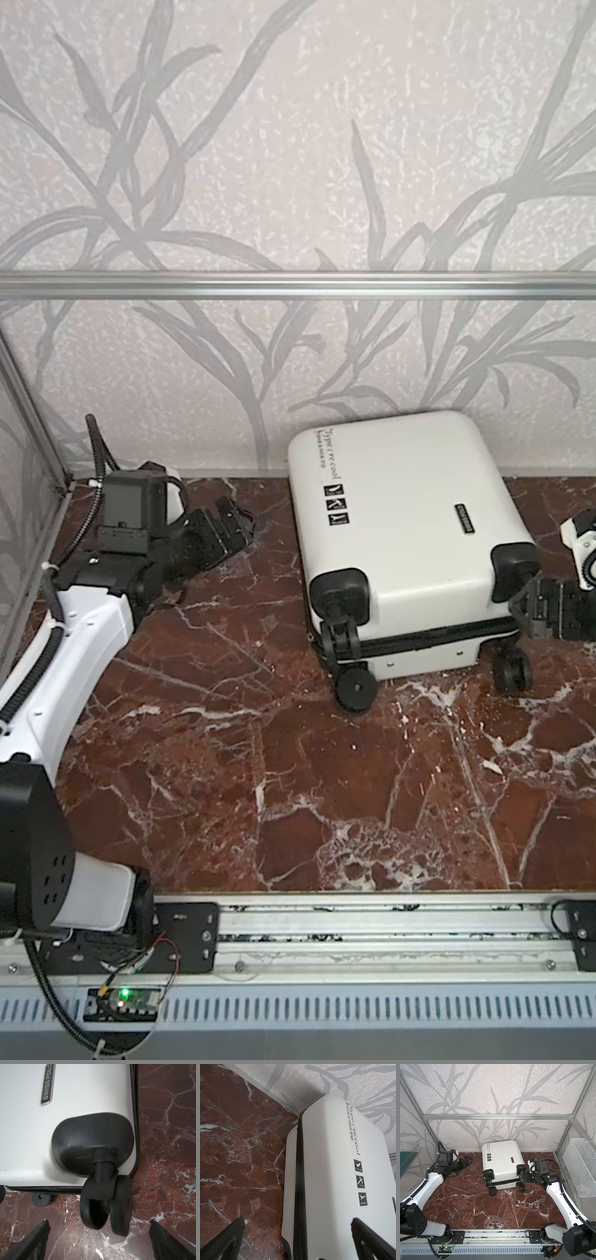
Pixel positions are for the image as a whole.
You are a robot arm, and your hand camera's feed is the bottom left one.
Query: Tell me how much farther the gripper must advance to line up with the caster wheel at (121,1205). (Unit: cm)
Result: 0.7 centimetres.
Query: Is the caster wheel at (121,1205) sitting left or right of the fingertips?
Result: Confirmed: right.
